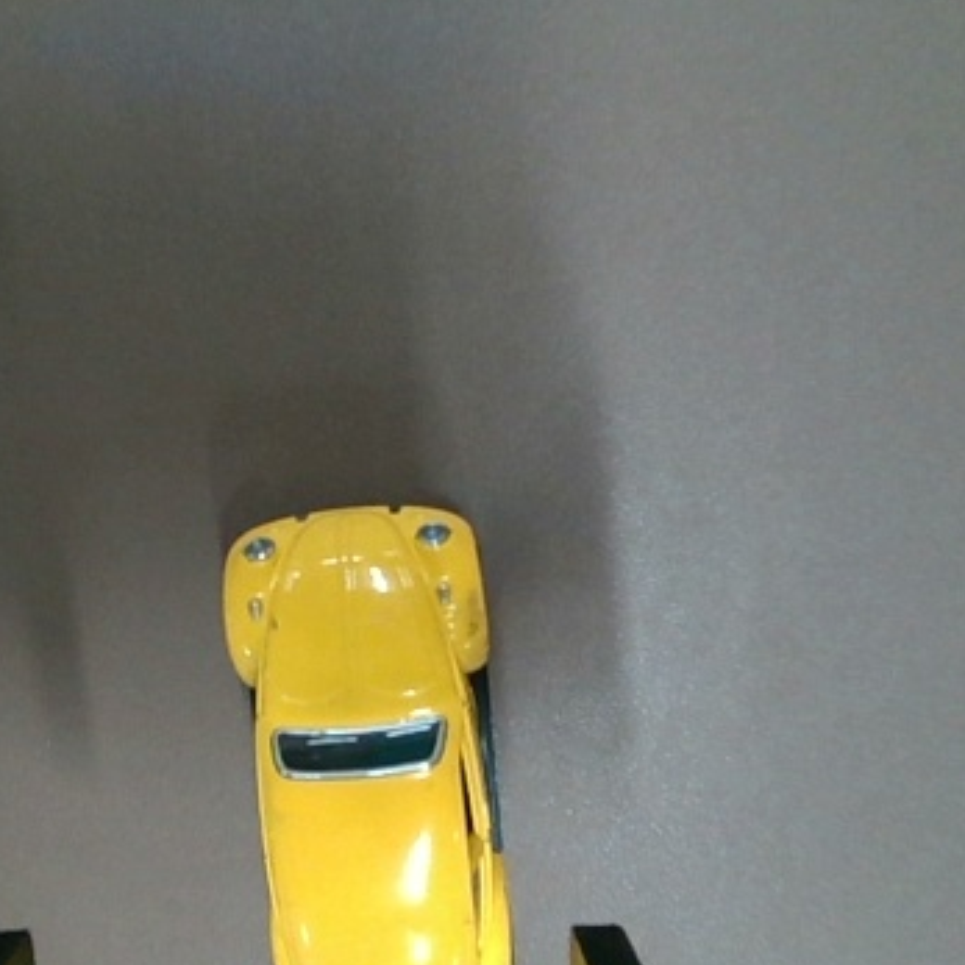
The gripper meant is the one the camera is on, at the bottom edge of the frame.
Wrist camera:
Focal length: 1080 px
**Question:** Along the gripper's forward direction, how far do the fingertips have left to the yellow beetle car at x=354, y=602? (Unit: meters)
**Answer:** Approx. 0.023 meters.

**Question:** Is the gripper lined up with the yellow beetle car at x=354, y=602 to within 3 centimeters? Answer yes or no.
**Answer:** No.

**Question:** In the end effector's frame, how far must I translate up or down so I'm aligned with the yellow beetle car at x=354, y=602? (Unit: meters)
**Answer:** Up by 0.051 meters.

